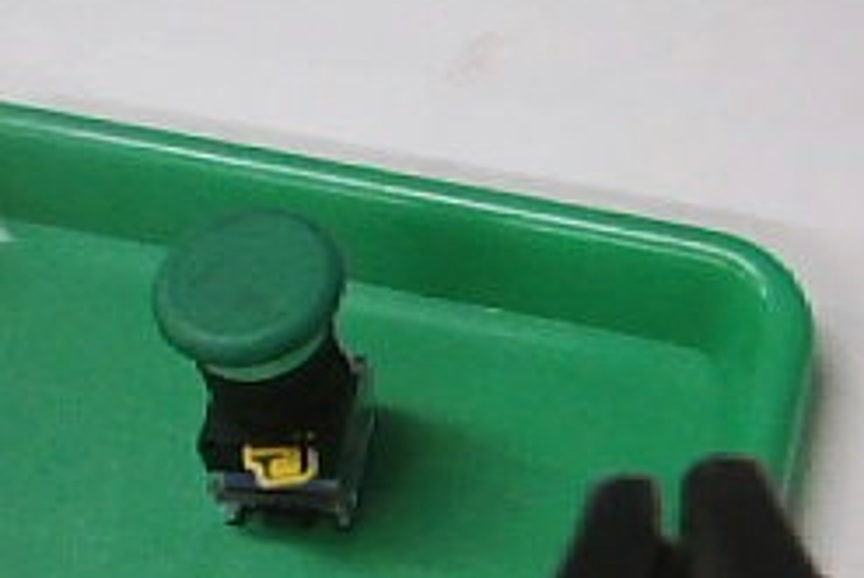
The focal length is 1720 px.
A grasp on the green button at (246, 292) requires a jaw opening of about 4 centimeters.
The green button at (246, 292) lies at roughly 35 centimeters from the camera.
